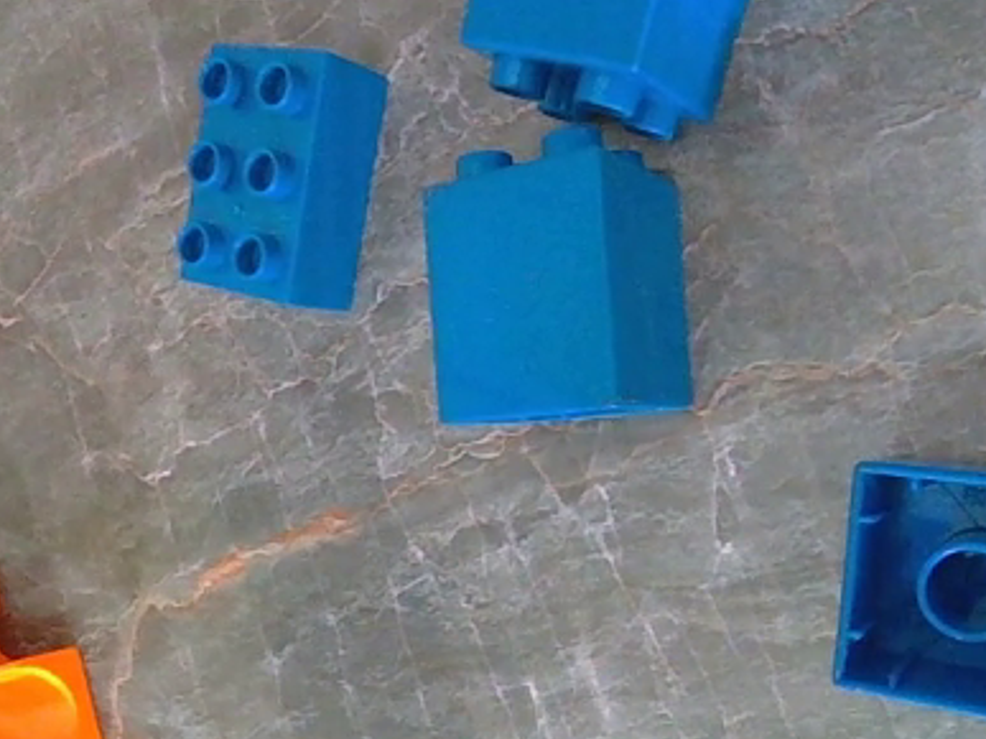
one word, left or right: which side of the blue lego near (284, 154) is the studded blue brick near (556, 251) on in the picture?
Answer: right
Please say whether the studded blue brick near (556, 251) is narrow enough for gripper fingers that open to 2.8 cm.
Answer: nope
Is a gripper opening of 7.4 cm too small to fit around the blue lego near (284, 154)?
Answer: nope
